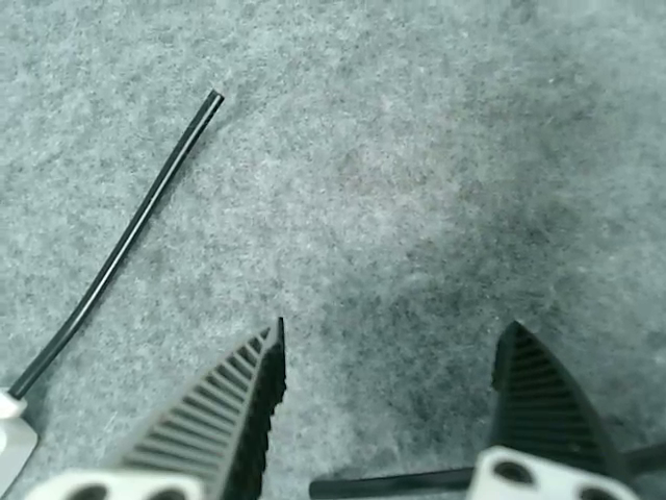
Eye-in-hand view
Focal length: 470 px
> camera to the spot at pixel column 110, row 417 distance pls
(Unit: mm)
159
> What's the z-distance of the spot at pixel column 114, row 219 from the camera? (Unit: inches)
6.7
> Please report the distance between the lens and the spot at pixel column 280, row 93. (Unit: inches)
6.6
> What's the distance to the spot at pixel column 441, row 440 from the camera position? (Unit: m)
0.136
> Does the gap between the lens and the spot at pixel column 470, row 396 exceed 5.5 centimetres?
yes
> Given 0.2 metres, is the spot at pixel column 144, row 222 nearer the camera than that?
yes
